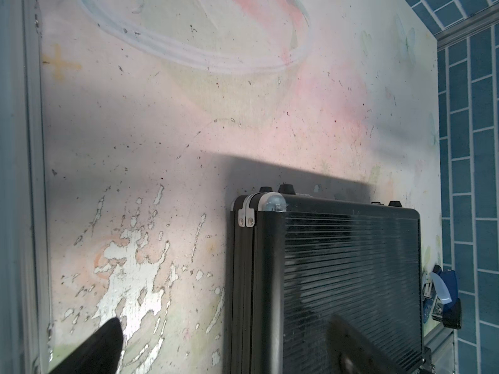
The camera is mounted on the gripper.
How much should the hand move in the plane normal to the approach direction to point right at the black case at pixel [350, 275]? Right by 12.4 cm, then down by 7.6 cm.
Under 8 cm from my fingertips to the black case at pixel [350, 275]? No.
